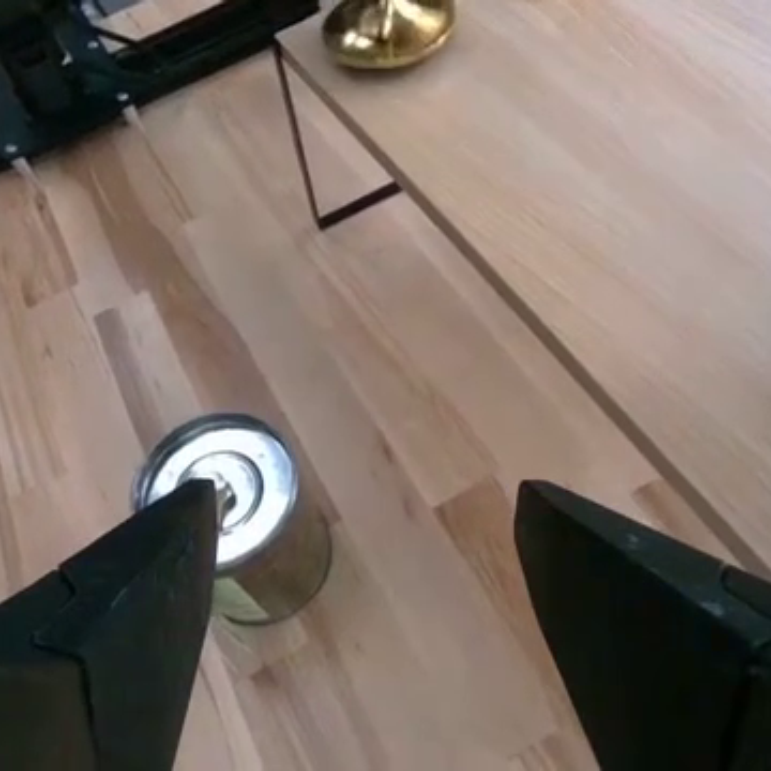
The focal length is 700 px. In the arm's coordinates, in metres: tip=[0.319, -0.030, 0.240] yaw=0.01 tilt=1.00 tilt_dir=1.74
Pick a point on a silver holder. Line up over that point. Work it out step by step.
Silver holder: at (236, 515)
Where the gripper would land: (475, 751)
Error right in the image ~ -0.084 m
Error up in the image ~ 0.080 m
Image right, in the arm's axes = (cos(yaw), sin(yaw)) = (cos(0.01), sin(0.01)) = (1.000, 0.010)
Image up, in the arm's axes = (-sin(yaw), cos(yaw)) = (-0.010, 1.000)
Move = error right * image right + error up * image up = -0.084 * (1.000, 0.010) + 0.080 * (-0.010, 1.000) = (-0.085, 0.079) m
Target = tip + move = (0.319, -0.030) + (-0.085, 0.079) = (0.234, 0.049) m
Length of the move = sqrt((-0.085)**2 + 0.079**2) = 0.116 m
Lined up before the move (within 0.02 m)? 0.116 >= 0.02, so no
